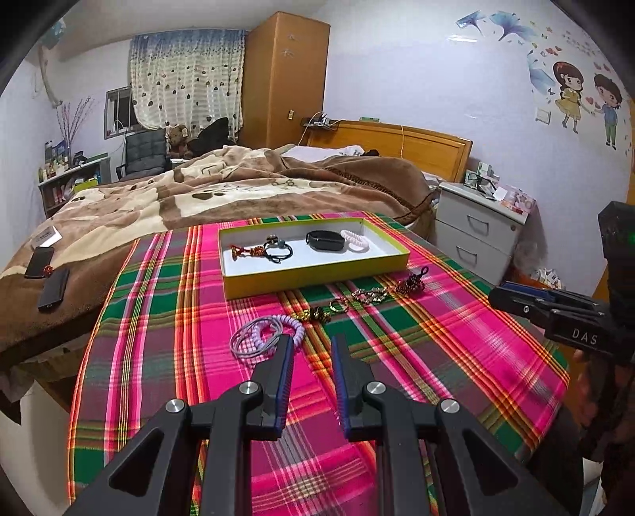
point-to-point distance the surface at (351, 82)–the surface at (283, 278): 209.2 centimeters
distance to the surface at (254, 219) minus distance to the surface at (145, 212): -14.4 centimeters
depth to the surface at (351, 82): 155.1 centimeters
